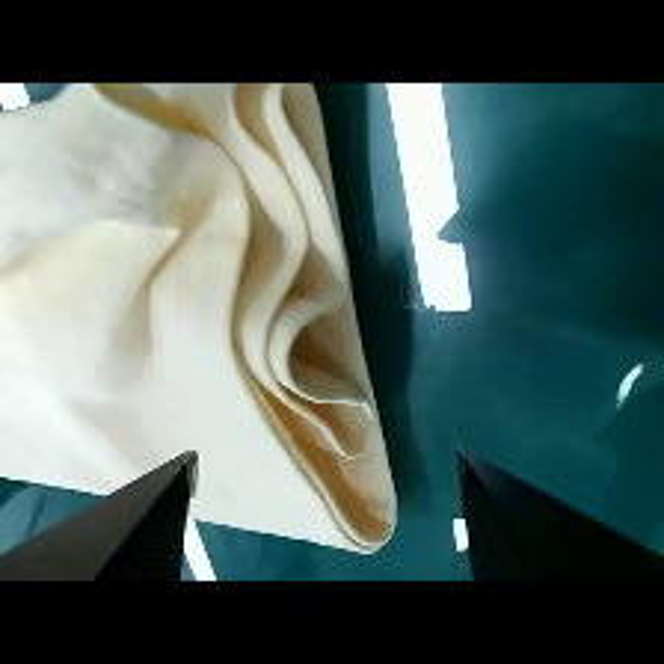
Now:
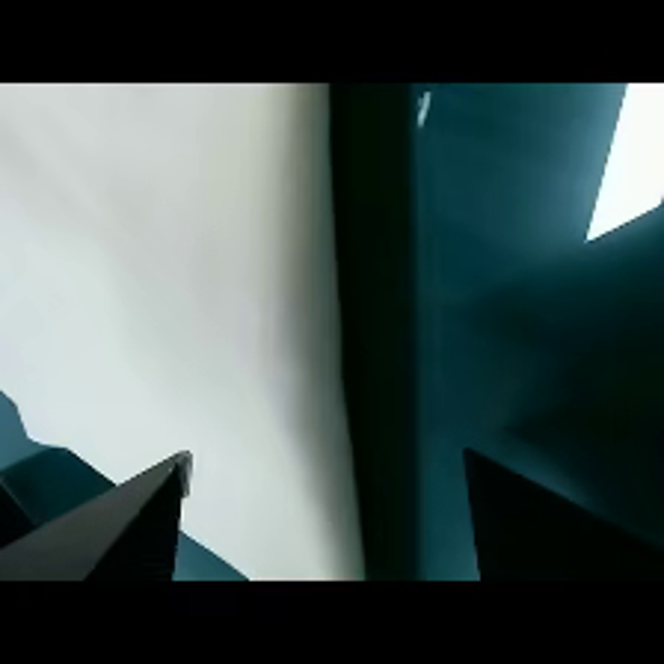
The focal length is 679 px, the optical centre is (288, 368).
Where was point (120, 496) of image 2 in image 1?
on the gripper
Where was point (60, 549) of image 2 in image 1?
on the gripper
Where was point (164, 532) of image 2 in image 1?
on the gripper
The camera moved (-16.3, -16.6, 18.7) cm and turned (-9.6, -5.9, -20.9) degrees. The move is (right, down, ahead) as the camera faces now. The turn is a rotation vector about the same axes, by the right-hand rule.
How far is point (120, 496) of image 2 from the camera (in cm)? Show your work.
Same point in image 1: it moves with the camera, so can't triangulate
Depth by eye ~ 13.9 cm
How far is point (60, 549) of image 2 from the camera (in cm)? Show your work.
Same point in image 1: it moves with the camera, so can't triangulate
Depth by eye ~ 11.5 cm
